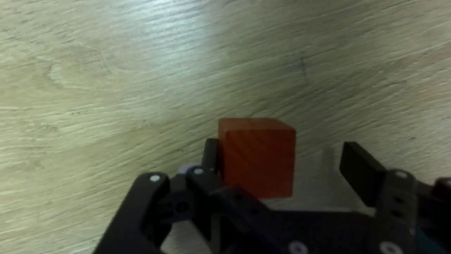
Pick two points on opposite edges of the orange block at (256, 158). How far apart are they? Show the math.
True size ≈ 3.9 cm
Edge pixels: (221, 158), (295, 158)
Apparent size = 295 - 221 = 74 px
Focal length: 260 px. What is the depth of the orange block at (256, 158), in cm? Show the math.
Distance = focal length * true size / apparent size = 260 * 3.9 / 74 = 13.7 cm
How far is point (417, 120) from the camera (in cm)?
18.7
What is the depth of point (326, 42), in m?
0.17
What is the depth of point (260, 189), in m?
0.14
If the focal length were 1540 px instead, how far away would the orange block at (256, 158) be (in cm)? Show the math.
Distance = focal length * true size / apparent size = 1540 * 3.9 / 74 = 81.2 cm
